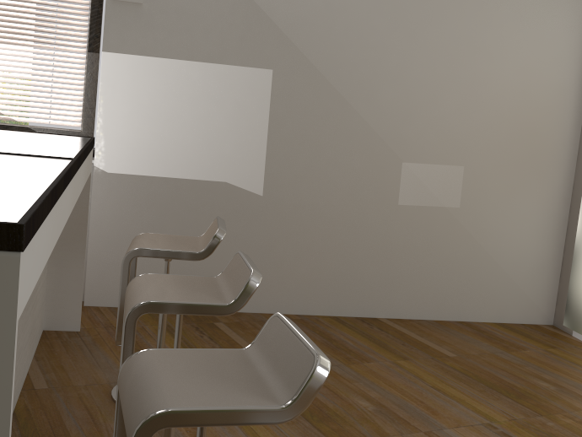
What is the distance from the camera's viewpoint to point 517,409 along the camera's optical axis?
3.86 m

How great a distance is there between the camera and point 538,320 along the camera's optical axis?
222 inches

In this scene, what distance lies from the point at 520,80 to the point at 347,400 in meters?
2.78

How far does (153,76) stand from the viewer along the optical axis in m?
4.75

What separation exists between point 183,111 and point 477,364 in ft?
7.95

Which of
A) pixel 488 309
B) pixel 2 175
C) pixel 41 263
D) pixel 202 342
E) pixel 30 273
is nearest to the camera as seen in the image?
pixel 30 273

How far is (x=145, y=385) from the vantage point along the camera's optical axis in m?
1.75

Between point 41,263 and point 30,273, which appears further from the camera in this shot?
point 41,263

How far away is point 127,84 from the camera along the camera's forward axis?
4.73m

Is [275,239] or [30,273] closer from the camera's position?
[30,273]

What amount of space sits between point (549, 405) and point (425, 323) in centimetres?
144

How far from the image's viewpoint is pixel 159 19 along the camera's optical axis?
4705 mm

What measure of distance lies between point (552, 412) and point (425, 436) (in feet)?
2.86

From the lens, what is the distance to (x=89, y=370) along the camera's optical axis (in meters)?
3.79

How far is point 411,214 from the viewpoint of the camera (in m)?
5.28

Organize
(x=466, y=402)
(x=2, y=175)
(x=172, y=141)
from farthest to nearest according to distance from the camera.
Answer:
(x=172, y=141), (x=466, y=402), (x=2, y=175)

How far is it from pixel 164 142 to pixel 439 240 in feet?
6.72

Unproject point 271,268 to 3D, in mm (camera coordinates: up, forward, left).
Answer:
(-342, 5124, 135)

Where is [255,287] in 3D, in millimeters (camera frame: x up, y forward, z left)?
(-227, 2489, 116)

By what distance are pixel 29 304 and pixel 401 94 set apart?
2.83 meters

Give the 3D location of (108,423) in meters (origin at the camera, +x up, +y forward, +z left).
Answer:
(-0.87, 3.22, 0.78)

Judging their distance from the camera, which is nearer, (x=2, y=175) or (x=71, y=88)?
(x=2, y=175)

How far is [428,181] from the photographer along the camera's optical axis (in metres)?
5.26
